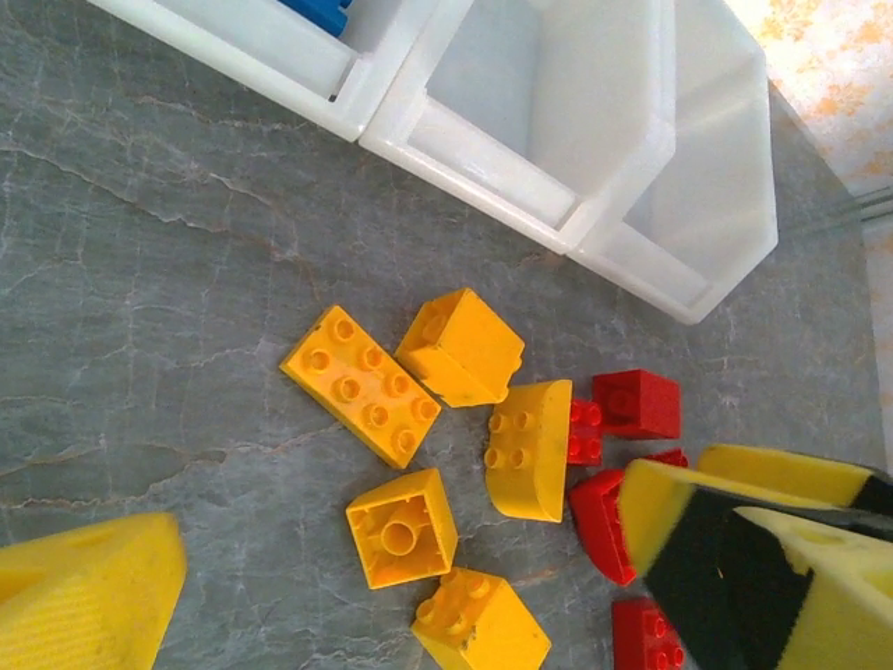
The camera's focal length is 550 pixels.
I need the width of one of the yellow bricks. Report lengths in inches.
1.3 inches
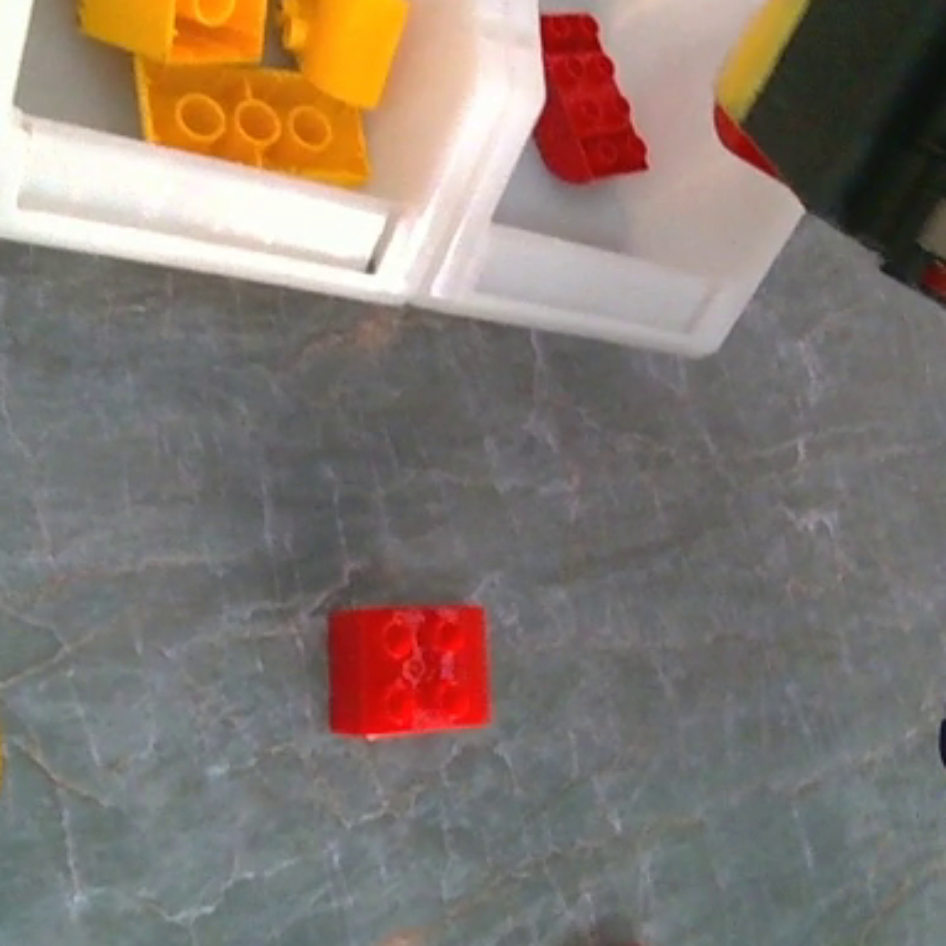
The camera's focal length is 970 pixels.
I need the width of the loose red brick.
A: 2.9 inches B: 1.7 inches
B
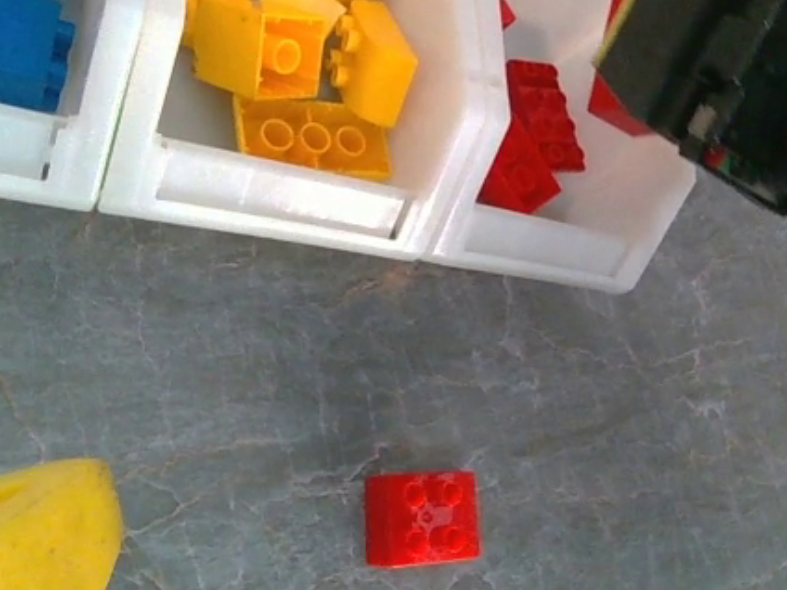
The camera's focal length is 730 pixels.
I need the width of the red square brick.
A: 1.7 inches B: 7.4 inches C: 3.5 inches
A
